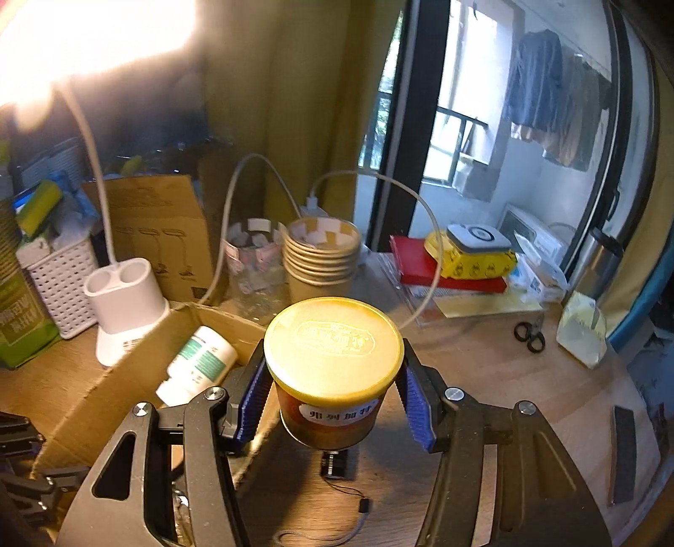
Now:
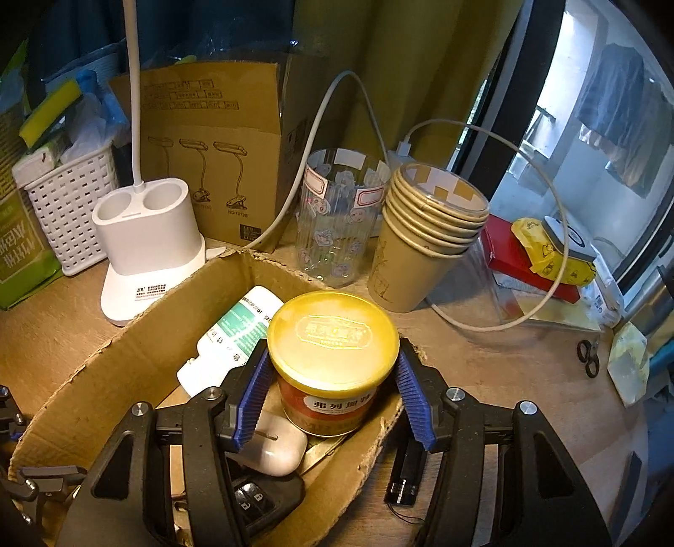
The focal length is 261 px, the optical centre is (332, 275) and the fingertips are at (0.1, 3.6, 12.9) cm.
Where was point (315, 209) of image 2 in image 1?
[235, 269]
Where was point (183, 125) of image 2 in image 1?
[139, 217]
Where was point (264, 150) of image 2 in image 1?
[196, 231]
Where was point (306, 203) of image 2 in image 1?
[229, 265]
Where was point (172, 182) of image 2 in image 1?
[138, 261]
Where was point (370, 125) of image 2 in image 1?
[281, 189]
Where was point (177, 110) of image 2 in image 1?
[133, 207]
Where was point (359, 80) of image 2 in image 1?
[263, 156]
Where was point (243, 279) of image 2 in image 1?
[194, 324]
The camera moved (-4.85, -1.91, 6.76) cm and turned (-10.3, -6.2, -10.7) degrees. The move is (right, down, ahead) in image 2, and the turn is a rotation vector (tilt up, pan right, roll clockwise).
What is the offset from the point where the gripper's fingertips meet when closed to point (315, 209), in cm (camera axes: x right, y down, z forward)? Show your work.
Match in image 1: (235, 269)
Lens distortion: too large to triangulate
Depth: about 17.1 cm
Right of the camera = (x - centre x) * depth / focal length = (315 - 332) * 17.1 / 261 = -1.1 cm
Down from the camera = (y - centre y) * depth / focal length = (209 - 275) * 17.1 / 261 = -4.3 cm
Offset = (right, down, depth) - fingertips = (-1.1, -4.3, 17.1) - (0.1, 3.6, 12.9) = (-1.2, -7.9, 4.2) cm
Would the fingertips close on that exact spot? no
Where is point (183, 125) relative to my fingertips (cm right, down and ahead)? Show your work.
Match in image 1: (139, 217)
Lens distortion: too large to triangulate
Depth: about 15.3 cm
Right of the camera: about -11.6 cm
Down from the camera: about -11.7 cm
Offset = (right, down, depth) - fingertips = (-11.6, -11.7, 15.3) - (0.1, 3.6, 12.9) = (-11.7, -15.3, 2.4) cm
Would the fingertips close on that exact spot? no
